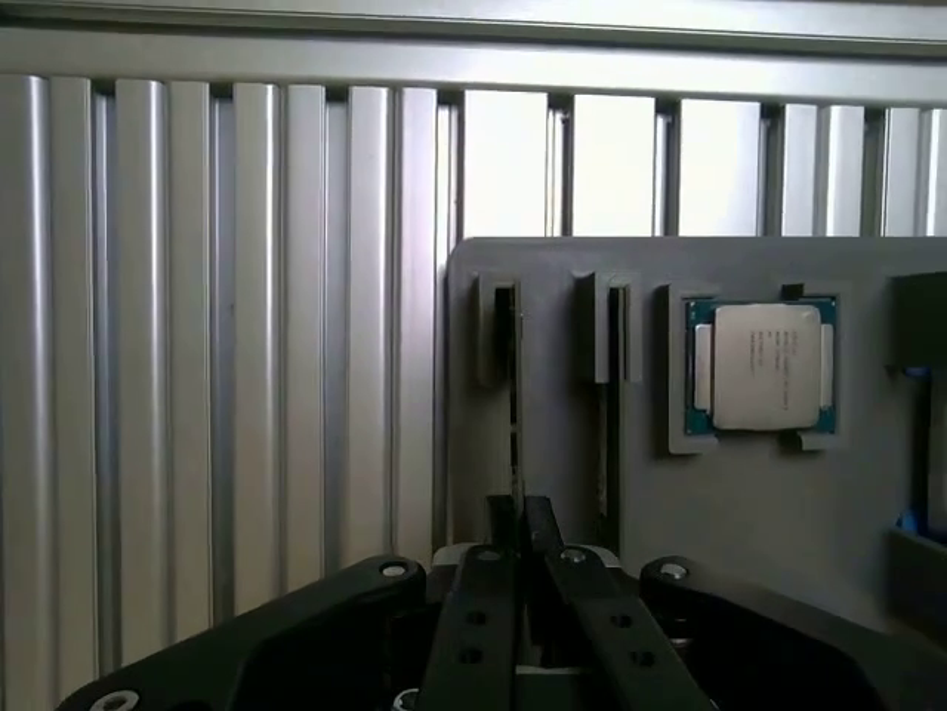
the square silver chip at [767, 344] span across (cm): 3.7
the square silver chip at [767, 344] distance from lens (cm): 19.2
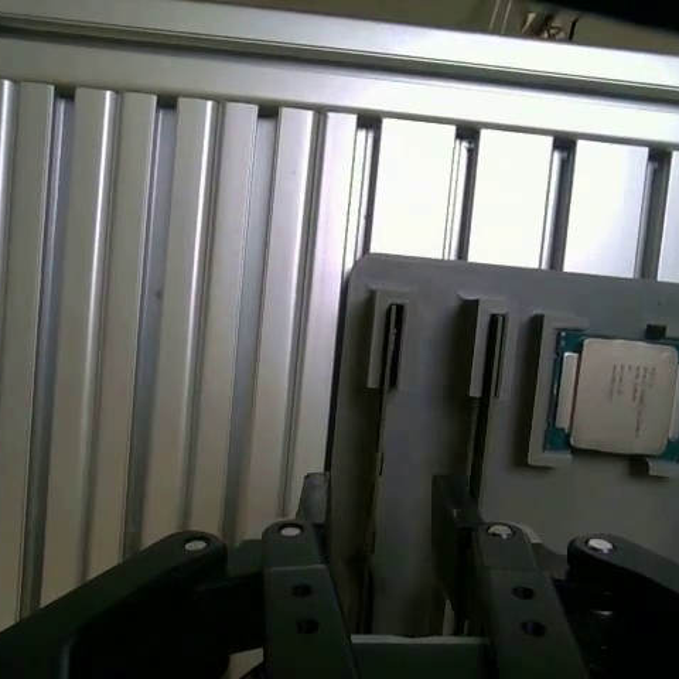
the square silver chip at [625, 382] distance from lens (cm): 20.6
